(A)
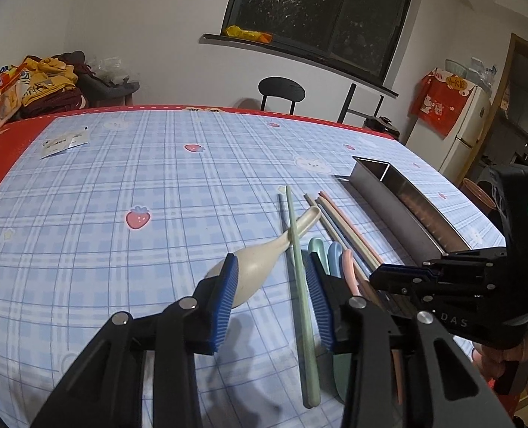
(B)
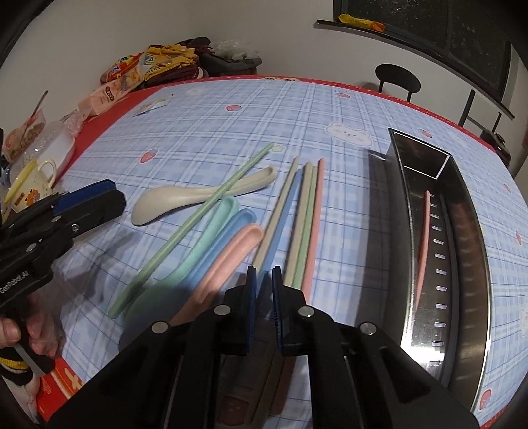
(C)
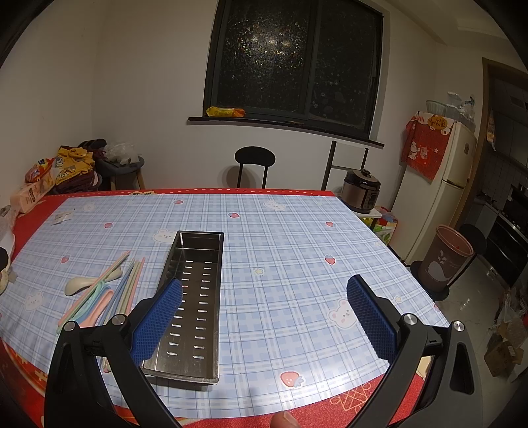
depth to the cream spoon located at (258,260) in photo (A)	17.3 cm.
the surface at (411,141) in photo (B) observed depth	17.4 cm.
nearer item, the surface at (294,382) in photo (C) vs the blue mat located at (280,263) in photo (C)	The surface at (294,382) in photo (C).
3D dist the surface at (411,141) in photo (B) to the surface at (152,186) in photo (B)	30.0 cm.
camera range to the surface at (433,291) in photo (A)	12.4 cm.
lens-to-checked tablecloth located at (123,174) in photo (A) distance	23.7 cm.
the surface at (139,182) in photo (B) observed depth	20.8 cm.
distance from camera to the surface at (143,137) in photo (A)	31.3 cm.
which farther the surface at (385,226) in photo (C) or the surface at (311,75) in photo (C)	The surface at (385,226) in photo (C).
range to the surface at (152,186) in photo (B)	20.1 cm.
